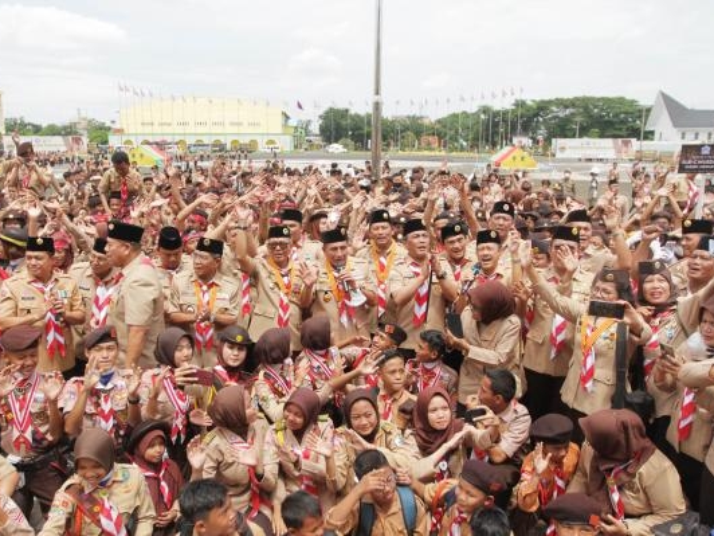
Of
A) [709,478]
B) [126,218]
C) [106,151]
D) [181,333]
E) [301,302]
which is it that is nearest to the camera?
[709,478]

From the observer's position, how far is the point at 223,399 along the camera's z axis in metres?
3.64

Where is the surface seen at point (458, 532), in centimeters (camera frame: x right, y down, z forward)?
(56, 147, 344)

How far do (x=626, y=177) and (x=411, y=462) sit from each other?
1391 inches

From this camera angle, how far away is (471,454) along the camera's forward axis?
163 inches

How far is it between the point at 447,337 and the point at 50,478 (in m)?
3.04

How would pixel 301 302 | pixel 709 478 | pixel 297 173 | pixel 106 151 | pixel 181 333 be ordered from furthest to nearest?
pixel 106 151
pixel 297 173
pixel 301 302
pixel 181 333
pixel 709 478

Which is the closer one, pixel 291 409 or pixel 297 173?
pixel 291 409

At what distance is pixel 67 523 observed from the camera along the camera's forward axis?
3.33m

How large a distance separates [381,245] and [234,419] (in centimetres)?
287

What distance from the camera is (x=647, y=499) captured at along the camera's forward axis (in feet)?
11.4

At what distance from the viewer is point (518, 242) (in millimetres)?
5359

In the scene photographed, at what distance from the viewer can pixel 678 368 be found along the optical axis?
3609mm

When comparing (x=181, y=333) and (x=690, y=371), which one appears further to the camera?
(x=181, y=333)

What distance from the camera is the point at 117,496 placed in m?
3.45

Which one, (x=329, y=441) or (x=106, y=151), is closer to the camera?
(x=329, y=441)

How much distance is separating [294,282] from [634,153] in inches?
1935

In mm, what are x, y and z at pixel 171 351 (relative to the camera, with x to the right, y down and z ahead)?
(-1301, 582, 4257)

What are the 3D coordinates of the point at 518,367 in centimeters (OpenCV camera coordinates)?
(134, 83, 515)

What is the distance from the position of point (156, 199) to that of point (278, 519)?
20.0ft

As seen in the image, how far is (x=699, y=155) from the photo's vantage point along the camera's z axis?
8.75 m

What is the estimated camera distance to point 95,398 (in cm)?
420

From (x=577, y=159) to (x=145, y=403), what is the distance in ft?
166
